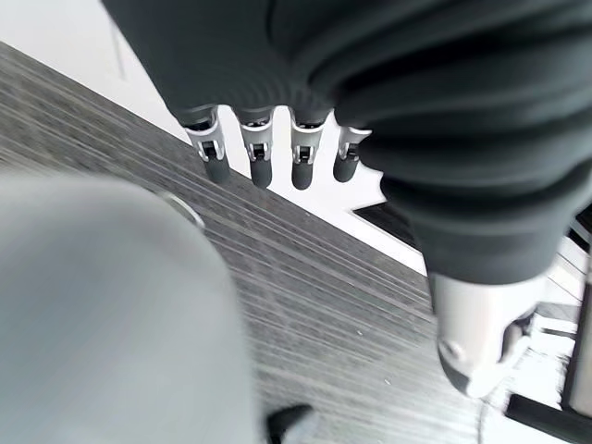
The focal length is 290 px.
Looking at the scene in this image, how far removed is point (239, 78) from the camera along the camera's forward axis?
0.076 m

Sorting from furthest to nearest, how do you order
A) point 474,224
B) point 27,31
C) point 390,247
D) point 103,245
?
point 390,247 → point 27,31 → point 103,245 → point 474,224

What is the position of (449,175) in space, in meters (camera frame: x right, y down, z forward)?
(0.032, -0.014, 0.063)

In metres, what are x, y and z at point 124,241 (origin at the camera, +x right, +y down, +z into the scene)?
(-0.115, 0.002, 0.188)

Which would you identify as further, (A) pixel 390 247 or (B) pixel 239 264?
(A) pixel 390 247

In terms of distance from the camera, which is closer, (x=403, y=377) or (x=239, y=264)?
(x=239, y=264)

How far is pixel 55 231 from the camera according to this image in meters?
0.139

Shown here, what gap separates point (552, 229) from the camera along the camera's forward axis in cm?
6.5

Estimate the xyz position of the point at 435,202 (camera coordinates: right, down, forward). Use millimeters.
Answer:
(33, -9, 71)

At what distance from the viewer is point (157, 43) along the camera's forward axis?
69mm

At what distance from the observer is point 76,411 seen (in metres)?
0.147

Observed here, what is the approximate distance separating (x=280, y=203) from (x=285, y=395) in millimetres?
398

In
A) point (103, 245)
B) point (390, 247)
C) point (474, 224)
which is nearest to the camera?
point (474, 224)

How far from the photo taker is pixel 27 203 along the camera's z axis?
0.146m

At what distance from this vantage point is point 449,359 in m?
0.179

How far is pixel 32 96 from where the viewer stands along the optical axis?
42.8 cm

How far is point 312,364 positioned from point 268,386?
0.100 m

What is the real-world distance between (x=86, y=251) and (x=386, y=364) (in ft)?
2.306

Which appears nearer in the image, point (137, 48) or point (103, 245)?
point (137, 48)

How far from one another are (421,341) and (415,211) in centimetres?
77.2

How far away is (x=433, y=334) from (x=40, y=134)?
90.3 cm

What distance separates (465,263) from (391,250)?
64.1cm

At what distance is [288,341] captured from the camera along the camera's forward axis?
0.598m
